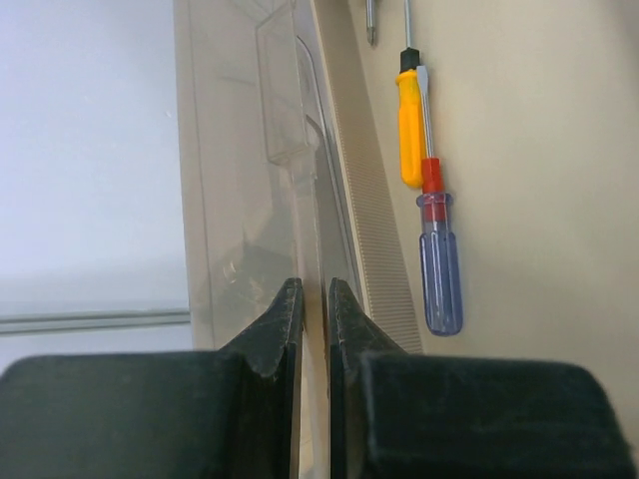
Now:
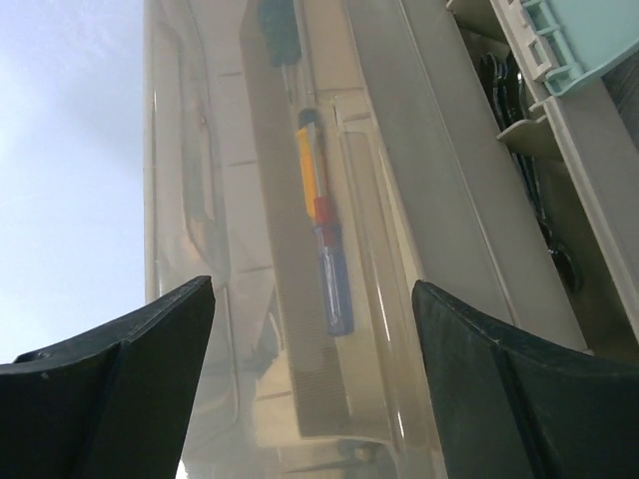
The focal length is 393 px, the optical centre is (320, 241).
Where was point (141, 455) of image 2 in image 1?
on the gripper
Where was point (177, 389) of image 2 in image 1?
on the gripper
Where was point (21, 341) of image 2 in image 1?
out of view
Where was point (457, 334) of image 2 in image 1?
on the gripper
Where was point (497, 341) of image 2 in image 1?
on the gripper
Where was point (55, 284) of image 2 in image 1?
out of view
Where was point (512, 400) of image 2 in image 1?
on the gripper
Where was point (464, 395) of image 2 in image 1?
on the gripper
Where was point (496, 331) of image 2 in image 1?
on the gripper
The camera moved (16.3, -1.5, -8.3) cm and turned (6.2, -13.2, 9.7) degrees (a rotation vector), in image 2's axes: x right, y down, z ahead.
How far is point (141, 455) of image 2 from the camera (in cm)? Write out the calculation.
Same point in image 1: it moves with the camera, so can't triangulate
Depth ≈ 8.9 cm
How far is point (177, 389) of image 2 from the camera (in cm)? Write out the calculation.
Same point in image 1: it moves with the camera, so can't triangulate
Depth ≈ 11.0 cm
